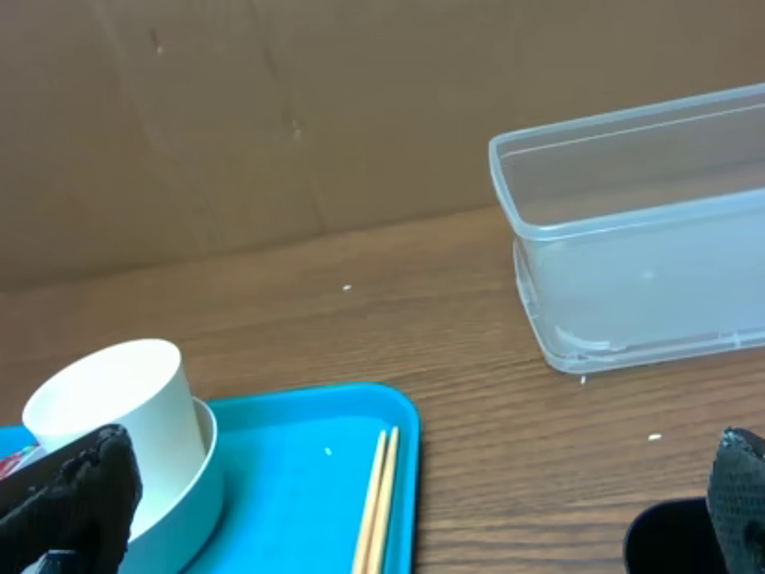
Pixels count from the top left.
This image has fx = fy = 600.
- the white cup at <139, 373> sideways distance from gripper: left 0.15 m
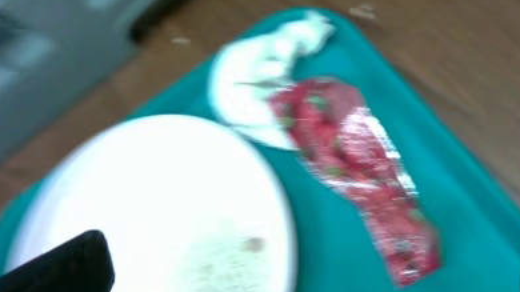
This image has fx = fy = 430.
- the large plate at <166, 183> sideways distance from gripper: left 0.10 m
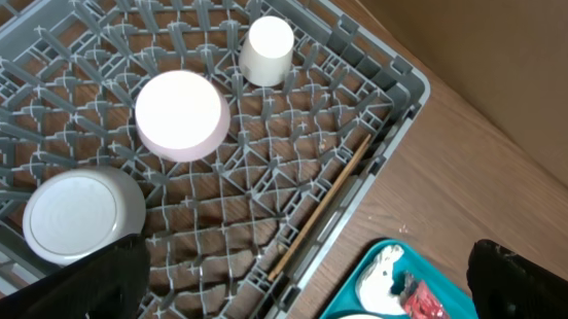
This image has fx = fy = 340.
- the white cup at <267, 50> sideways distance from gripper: left 0.05 m
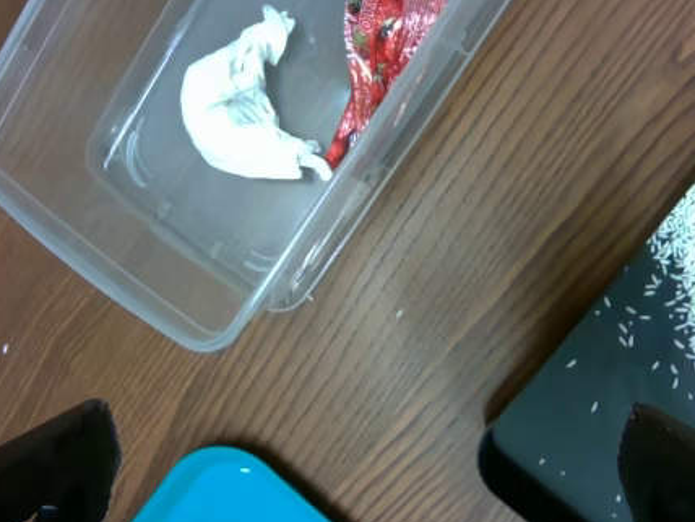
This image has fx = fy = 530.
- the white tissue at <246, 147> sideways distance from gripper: left 0.07 m
